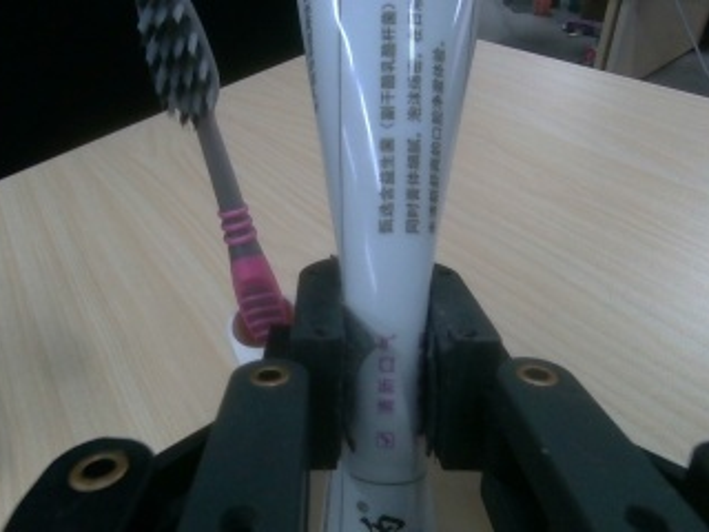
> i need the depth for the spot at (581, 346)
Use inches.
The spot at (581, 346) sits about 9.3 in away.
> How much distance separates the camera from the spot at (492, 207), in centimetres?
Roughly 31.5 cm.
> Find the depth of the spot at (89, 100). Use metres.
The spot at (89, 100) sits about 0.475 m away.
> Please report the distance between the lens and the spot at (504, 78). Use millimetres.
443 mm from the camera.
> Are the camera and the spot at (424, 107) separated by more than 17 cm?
no
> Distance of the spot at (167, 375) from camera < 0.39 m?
yes
